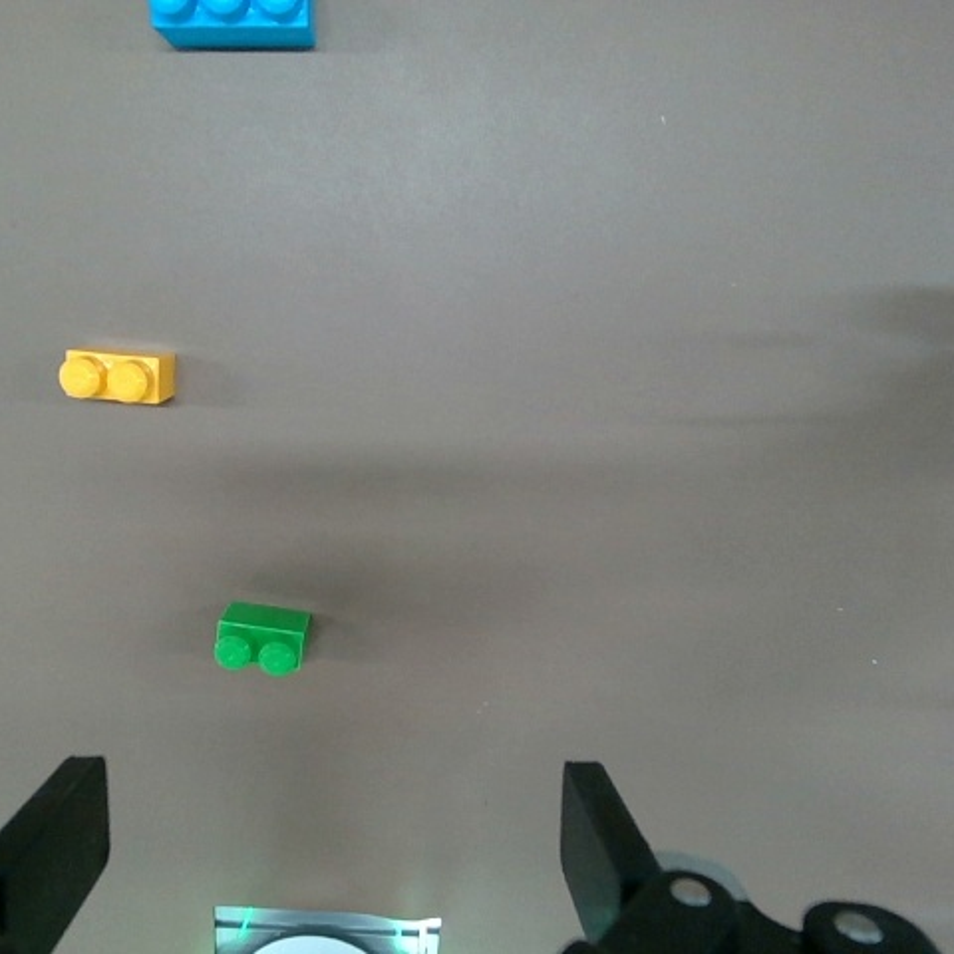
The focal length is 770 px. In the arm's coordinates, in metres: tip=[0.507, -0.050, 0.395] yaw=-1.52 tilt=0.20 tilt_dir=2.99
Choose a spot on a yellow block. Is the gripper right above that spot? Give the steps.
Yellow block: at (92, 376)
Spot straight below the gripper: (393, 418)
Error right in the picture ≈ -0.193 m
Error up in the picture ≈ 0.039 m
Picture right, in the arm's axes = (cos(yaw), sin(yaw)) = (cos(-1.52), sin(-1.52)) = (0.051, -0.999)
Picture up, in the arm's axes = (-sin(yaw), cos(yaw)) = (0.999, 0.051)
Move = error right × picture right + error up × picture up = -0.193 × (0.051, -0.999) + 0.039 × (0.999, 0.051) = (0.029, 0.195) m
Target = tip + move = (0.507, -0.050) + (0.029, 0.195) = (0.536, 0.145) m
Length of the move = √(0.029² + 0.195²) = 0.197 m
Lined up (within 0.02 m)? 0.197 ≥ 0.02, so no
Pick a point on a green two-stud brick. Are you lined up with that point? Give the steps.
Green two-stud brick: at (255, 635)
Spot straight below the gripper: (393, 418)
Error right in the picture ≈ -0.099 m
Error up in the picture ≈ -0.144 m
Picture right, in the arm's axes = (cos(yaw), sin(yaw)) = (cos(-1.52), sin(-1.52)) = (0.051, -0.999)
Picture up, in the arm's axes = (-sin(yaw), cos(yaw)) = (0.999, 0.051)
Move = error right × picture right + error up × picture up = -0.099 × (0.051, -0.999) + (-0.144) × (0.999, 0.051) = (-0.149, 0.092) m
Target = tip + move = (0.507, -0.050) + (-0.149, 0.092) = (0.358, 0.042) m
Length of the move = √((-0.149)² + 0.092²) = 0.175 m
Lined up (within 0.02 m)? 0.175 ≥ 0.02, so no
